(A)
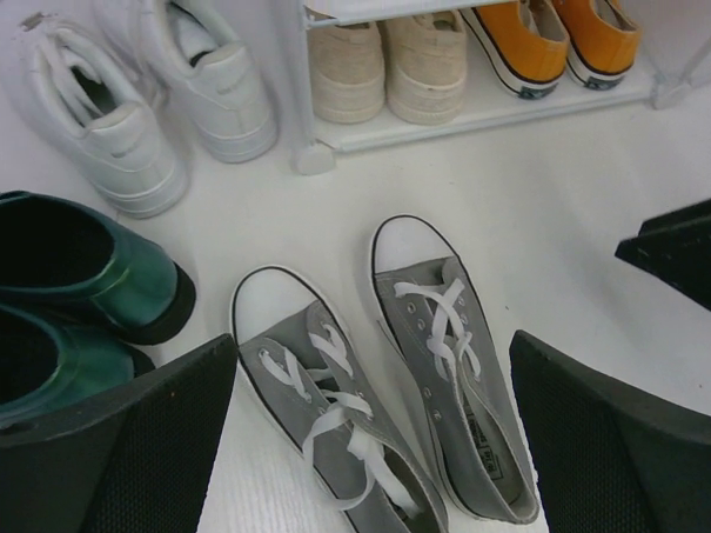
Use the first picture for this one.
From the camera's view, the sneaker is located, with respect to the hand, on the left.
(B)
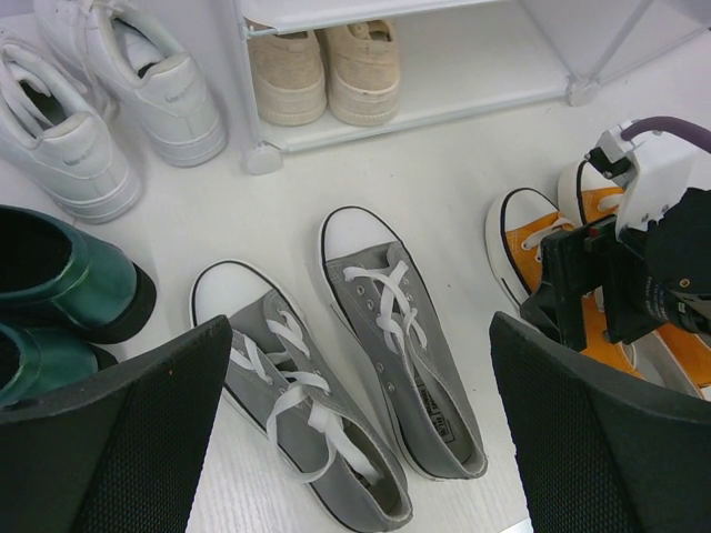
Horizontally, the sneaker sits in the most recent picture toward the left.
